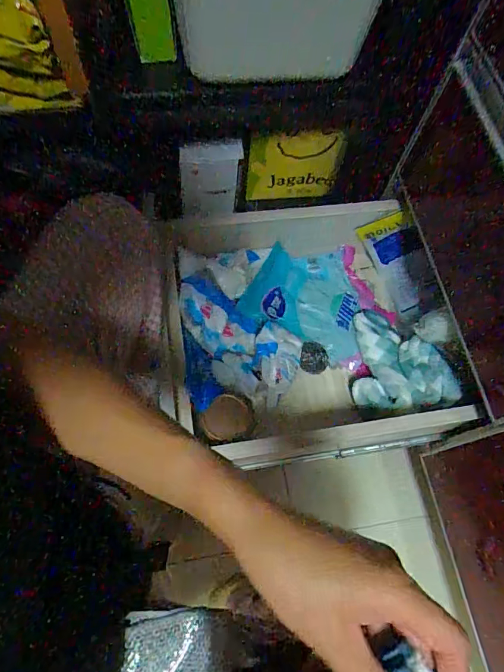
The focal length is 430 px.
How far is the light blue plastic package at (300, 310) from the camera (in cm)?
74.4
